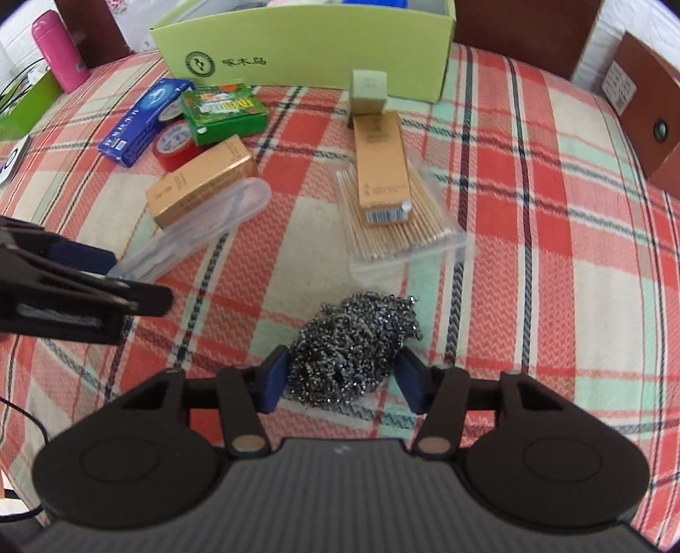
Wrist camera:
Which one's further back, the steel wool scrubber at x=353, y=345 or the small box at x=369, y=89? Answer: The small box
How much distance lies between the steel wool scrubber at x=353, y=345 and the spot at x=525, y=400, point to point? Spell it out. Answer: Seven centimetres
How much distance separates the camera from the spot at x=520, y=292? Spell it out. Answer: Eighteen centimetres
Would you say the spot at x=120, y=248 or the spot at x=525, y=400 is farther from the camera? Answer: The spot at x=120, y=248
